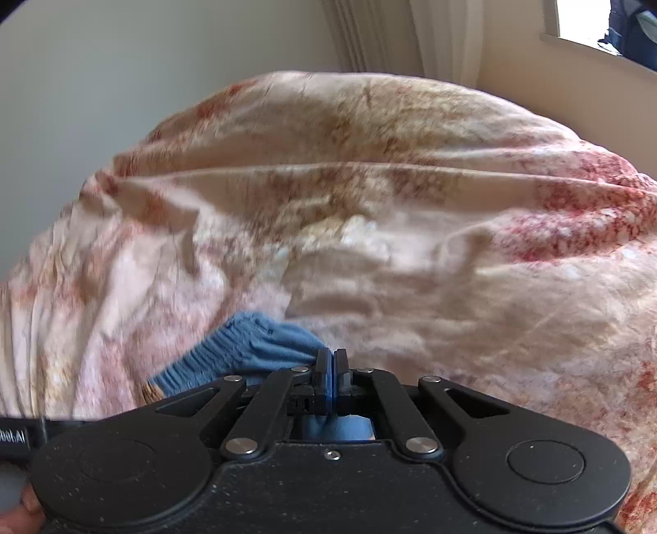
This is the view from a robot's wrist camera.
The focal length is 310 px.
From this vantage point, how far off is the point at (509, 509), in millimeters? 34 mm.
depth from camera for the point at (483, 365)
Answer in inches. 5.5 in.
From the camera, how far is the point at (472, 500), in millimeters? 39 mm.
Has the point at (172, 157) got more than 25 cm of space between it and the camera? Yep.
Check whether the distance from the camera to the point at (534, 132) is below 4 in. Nope.
